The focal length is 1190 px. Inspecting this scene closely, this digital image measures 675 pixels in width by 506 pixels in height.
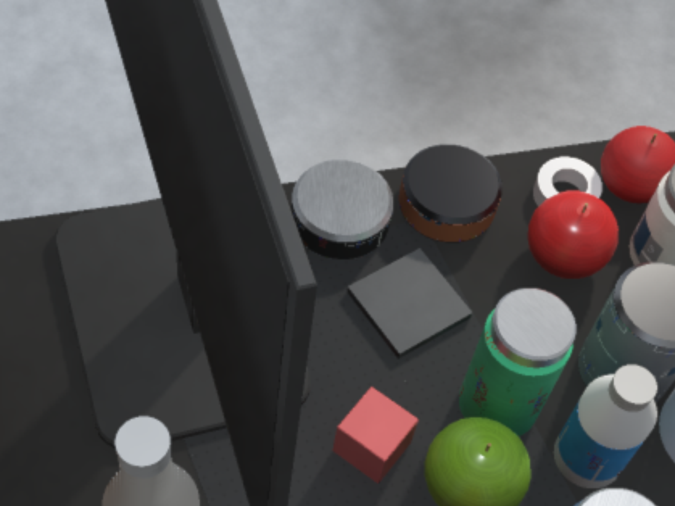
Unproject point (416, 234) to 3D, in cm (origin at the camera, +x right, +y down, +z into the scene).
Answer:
(6.8, -1.6, 102.5)

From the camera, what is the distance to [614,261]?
1.027 metres

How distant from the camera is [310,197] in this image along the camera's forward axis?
0.993m

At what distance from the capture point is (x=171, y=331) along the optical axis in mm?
941

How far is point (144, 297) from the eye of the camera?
0.956m

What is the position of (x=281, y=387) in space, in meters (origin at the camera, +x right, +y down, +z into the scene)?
(-0.025, 0.060, 0.532)

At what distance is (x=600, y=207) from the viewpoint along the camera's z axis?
977mm

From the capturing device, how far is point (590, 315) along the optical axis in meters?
0.995

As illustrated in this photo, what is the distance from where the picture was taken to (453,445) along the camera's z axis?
0.846m

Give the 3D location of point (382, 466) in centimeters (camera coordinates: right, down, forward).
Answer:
(3.3, 15.6, 86.8)

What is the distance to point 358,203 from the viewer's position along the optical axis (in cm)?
99.4

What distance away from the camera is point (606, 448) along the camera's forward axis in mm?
851
